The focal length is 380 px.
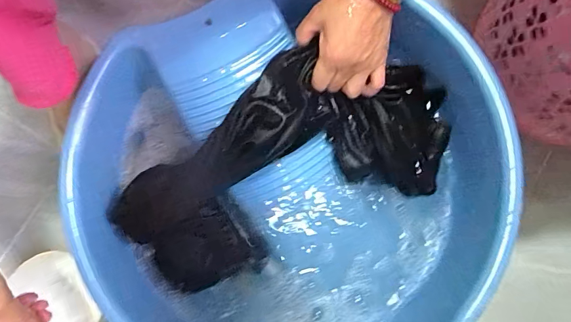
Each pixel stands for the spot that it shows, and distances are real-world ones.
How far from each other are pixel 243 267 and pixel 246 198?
0.278ft

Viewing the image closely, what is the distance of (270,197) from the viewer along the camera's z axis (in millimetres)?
486

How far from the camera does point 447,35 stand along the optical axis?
0.436 metres

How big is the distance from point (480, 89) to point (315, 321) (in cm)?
32.8

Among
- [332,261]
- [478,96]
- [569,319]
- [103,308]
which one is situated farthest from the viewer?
[569,319]

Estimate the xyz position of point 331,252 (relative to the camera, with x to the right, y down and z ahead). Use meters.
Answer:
(0.057, 0.115, 0.477)

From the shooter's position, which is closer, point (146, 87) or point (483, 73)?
point (483, 73)

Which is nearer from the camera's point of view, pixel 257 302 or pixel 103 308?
pixel 103 308

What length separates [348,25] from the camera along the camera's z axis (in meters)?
0.377

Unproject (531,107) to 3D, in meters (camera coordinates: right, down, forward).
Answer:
(0.320, -0.069, 0.493)

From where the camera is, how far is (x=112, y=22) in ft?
2.039

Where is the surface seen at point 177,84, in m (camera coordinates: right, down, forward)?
(-0.124, -0.088, 0.436)

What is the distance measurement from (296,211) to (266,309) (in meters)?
0.124

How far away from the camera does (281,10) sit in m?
0.436

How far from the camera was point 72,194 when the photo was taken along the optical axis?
40.4 centimetres

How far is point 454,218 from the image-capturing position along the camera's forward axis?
1.574ft

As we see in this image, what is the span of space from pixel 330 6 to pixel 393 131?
15.7cm

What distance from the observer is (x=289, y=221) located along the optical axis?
1.593ft

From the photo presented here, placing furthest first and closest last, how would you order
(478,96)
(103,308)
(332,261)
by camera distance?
1. (332,261)
2. (478,96)
3. (103,308)

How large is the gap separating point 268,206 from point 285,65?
17.6 cm

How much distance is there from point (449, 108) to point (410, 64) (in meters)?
0.077

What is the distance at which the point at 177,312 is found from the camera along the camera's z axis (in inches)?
17.51

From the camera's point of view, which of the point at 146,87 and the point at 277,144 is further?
the point at 146,87
